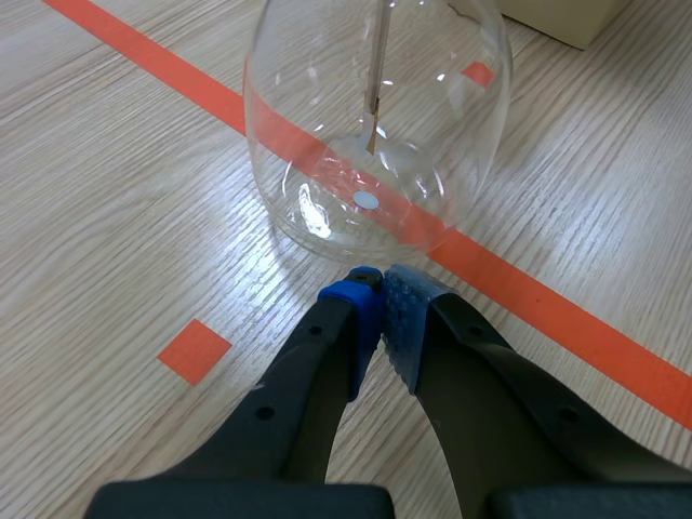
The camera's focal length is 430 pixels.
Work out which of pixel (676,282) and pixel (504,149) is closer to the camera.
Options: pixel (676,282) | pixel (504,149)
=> pixel (676,282)
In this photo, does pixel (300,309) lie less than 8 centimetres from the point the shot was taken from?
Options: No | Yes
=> No
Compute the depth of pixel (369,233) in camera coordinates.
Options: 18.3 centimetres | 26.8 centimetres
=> 18.3 centimetres
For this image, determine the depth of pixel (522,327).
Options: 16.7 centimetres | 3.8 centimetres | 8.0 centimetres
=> 16.7 centimetres
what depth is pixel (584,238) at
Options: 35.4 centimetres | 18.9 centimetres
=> 18.9 centimetres
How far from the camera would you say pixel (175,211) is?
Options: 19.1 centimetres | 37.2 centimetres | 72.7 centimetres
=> 19.1 centimetres
